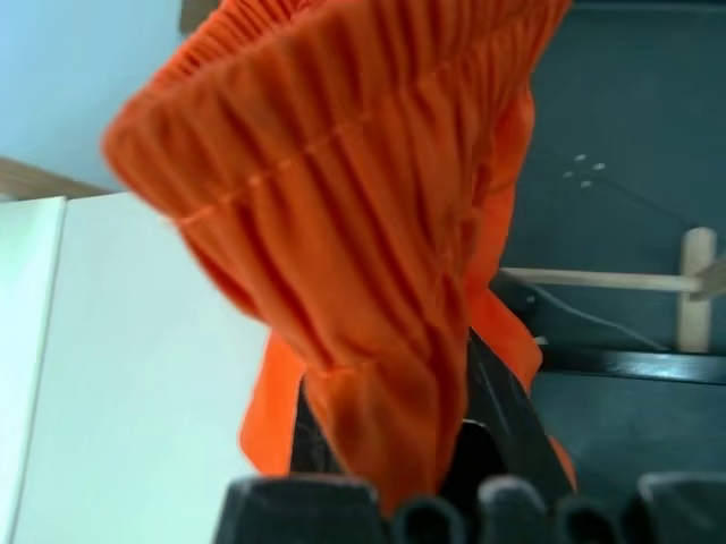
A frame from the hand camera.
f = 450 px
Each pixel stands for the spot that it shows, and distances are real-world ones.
est. distance the spot at pixel (x=326, y=482) to the spot at pixel (x=115, y=137) - 5.6 cm
the spot at pixel (x=115, y=137) observed depth - 6.6 cm
range to the spot at pixel (x=309, y=64) - 6.5 cm
the spot at pixel (x=174, y=160) / the spot at pixel (x=218, y=124) distance - 0.9 cm
3D distance between the spot at pixel (x=234, y=509) and the spot at pixel (x=309, y=64) - 5.8 cm
the spot at pixel (x=218, y=124) depth from viewpoint - 6.6 cm
